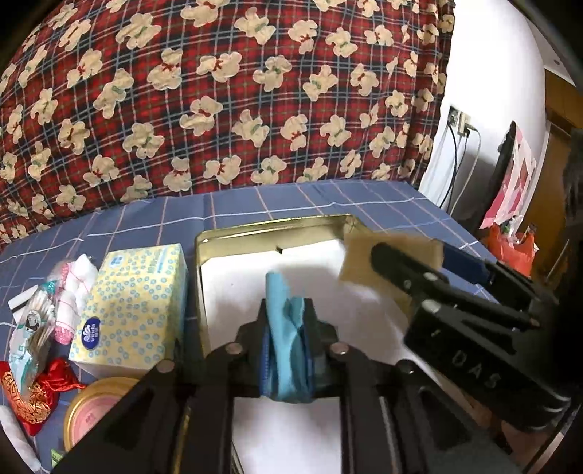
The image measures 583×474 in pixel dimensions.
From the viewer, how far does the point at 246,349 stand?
78 millimetres

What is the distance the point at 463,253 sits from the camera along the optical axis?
124mm

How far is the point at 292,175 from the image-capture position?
1.562 ft

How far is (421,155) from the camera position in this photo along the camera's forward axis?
508mm

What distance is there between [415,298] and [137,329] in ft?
0.576

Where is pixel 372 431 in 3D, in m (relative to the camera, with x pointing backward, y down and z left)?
(-0.039, 0.046, -0.022)

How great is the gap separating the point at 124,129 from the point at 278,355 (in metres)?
0.406

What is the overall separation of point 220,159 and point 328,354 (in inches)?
15.98

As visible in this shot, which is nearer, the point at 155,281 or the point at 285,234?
the point at 155,281

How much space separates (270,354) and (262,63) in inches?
16.48

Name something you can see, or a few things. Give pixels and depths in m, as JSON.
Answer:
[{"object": "yellow tissue box", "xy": [139, 302], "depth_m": 0.143}, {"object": "sponge", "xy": [360, 260], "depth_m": 0.146}, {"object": "blue cloth", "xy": [282, 310], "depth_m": 0.102}, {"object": "gold-rimmed tray", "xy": [270, 229], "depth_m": 0.258}]

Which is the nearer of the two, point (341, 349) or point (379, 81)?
point (341, 349)

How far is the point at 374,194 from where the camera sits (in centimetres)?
48.0

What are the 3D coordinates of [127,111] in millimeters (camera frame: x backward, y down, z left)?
(-244, -226, 259)

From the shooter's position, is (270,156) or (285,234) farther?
(270,156)

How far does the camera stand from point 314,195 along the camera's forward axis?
434mm

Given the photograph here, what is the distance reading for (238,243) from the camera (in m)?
0.249

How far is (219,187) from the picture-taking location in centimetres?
43.1
